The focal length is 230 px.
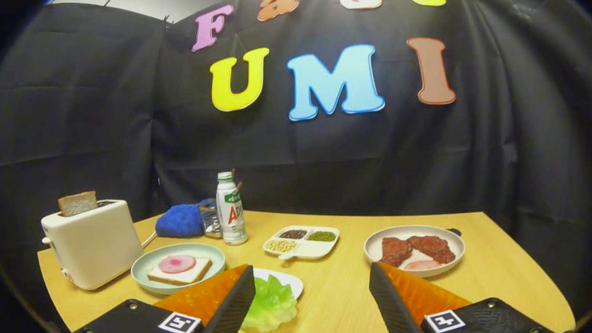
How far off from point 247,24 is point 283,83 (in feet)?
1.32

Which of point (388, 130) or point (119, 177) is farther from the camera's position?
point (119, 177)

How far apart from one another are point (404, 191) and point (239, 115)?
0.62 metres

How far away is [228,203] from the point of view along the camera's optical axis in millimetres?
469

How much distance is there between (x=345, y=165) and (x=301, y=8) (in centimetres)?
70.7

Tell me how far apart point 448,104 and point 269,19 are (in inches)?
29.41

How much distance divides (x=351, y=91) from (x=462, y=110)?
1.116 feet

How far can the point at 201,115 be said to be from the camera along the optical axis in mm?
861

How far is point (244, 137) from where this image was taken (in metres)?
0.79

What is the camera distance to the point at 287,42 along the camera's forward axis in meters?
0.72

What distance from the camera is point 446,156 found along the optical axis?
567mm

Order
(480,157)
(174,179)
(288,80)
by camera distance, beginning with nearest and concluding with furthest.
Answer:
(480,157) → (288,80) → (174,179)

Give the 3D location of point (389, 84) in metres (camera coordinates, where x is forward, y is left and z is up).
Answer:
(0.601, -0.269, 0.280)

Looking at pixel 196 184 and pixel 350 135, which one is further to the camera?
pixel 196 184

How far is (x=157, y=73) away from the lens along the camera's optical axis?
0.87 m

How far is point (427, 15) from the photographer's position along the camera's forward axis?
1.641ft

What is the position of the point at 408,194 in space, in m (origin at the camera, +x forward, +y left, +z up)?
(0.608, -0.324, -0.090)

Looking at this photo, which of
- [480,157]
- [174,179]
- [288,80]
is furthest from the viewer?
[174,179]

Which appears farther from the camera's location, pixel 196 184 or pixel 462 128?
pixel 196 184

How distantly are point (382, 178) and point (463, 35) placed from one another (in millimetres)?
600

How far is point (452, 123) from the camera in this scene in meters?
0.55

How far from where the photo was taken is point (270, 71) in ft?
2.45

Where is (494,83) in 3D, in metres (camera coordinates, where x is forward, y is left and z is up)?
(0.426, -0.547, 0.280)
